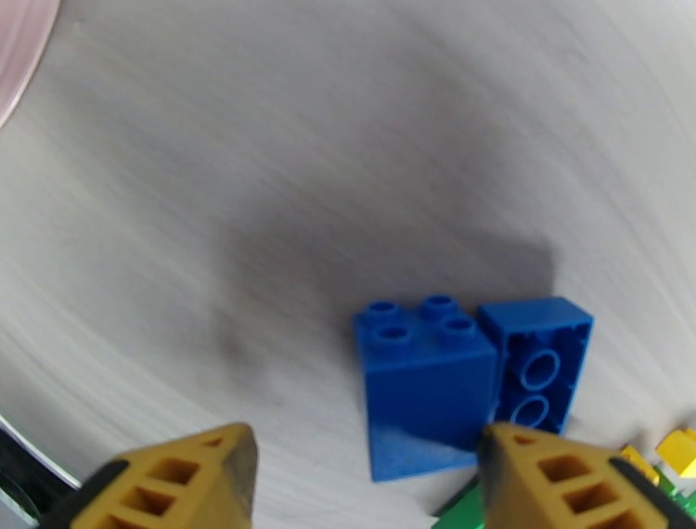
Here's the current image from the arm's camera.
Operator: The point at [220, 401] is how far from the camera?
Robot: 11.7 cm
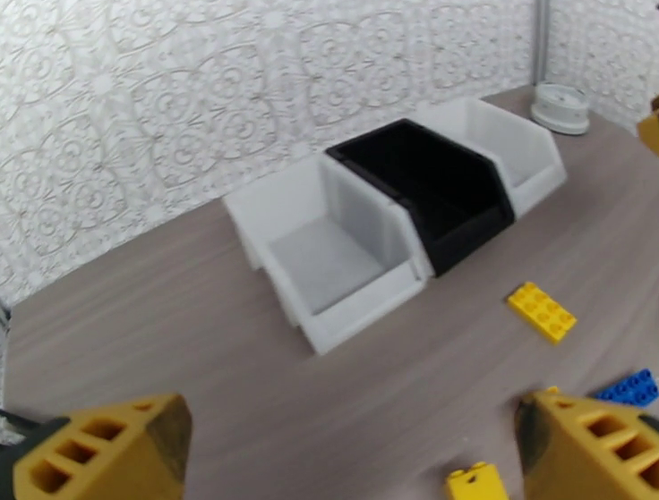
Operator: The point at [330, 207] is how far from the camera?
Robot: 42.7 cm
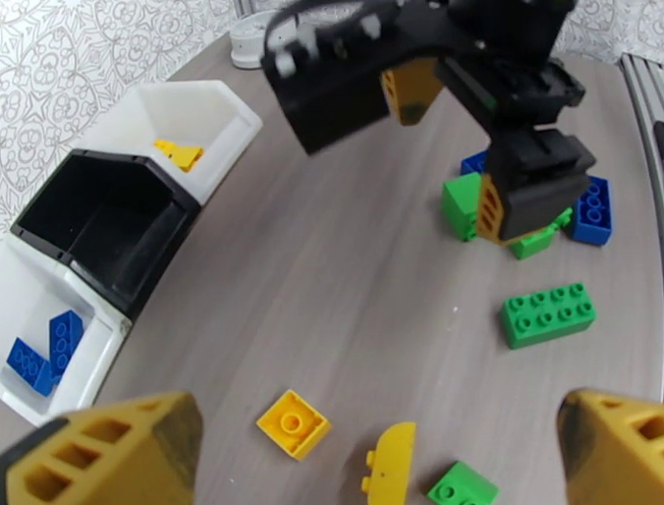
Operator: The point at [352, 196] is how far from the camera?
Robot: 36.3 cm
